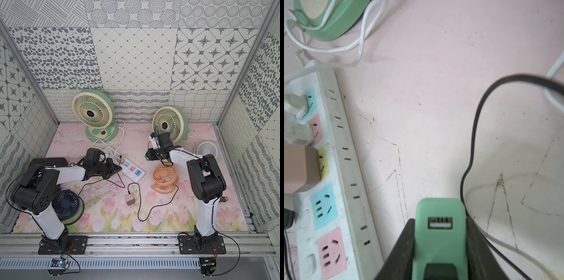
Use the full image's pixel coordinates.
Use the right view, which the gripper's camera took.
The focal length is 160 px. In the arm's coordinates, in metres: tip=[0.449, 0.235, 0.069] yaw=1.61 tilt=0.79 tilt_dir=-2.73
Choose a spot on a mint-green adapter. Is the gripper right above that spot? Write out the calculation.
Mint-green adapter: pixel (439, 242)
Going straight down, the gripper lands at: (439, 227)
Gap right in the image: about 0.007 m
Gap up in the image: about -0.001 m
Image right, in the arm's axes = (cos(yaw), sin(yaw)) = (cos(1.61), sin(1.61)) = (-0.039, 0.999)
Image up, in the arm's axes = (-sin(yaw), cos(yaw)) = (-0.999, -0.039)
Move = gap right * image right + gap up * image up = 0.007 * (-0.039, 0.999) + (-0.001) * (-0.999, -0.039) = (0.001, 0.007) m
Goal = tip + move = (0.449, 0.235) + (0.001, 0.007) = (0.450, 0.242) m
Length of the move = sqrt(0.001^2 + 0.007^2) = 0.007 m
Lined up (within 0.02 m)? 0.007 < 0.02, so yes
